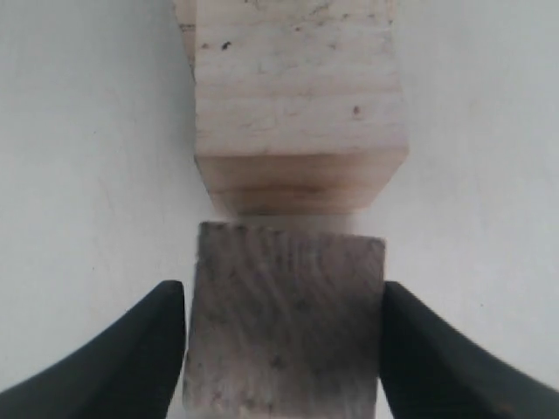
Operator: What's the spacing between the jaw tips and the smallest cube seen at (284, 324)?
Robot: roughly 1.7 cm
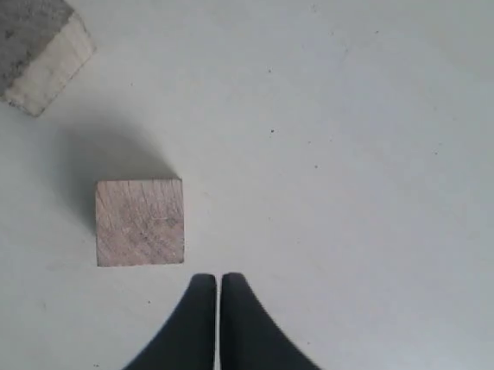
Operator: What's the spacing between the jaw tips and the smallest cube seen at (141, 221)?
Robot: roughly 7.5 cm
